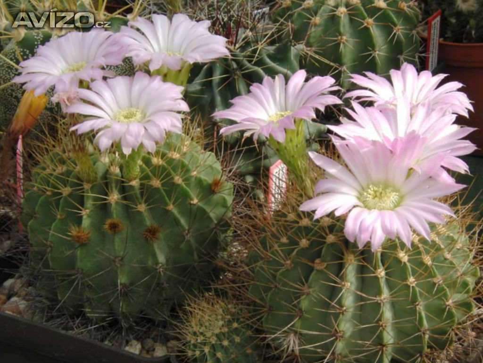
A gripper closing on the pink cactus flower at pixel (379, 192) needs an opening of about 0.074 m.
The real-world width of the orange flower bud is close to 0.016 m.
From the lens, the pink plastic plant label at pixel (433, 40) is about 0.939 m away.
In this photo, of the orange flower bud and the pink cactus flower at pixel (379, 192), the more distant one is the orange flower bud.
Seen from the camera, the red plant tag at pixel (20, 176) lies at a depth of 0.759 m.
The red plant tag at pixel (20, 176) lies at a distance from the pink plastic plant label at pixel (433, 40) of about 0.384 m.
Between the orange flower bud at pixel (27, 112) and the pink cactus flower at pixel (379, 192), the distance is 0.298 m.
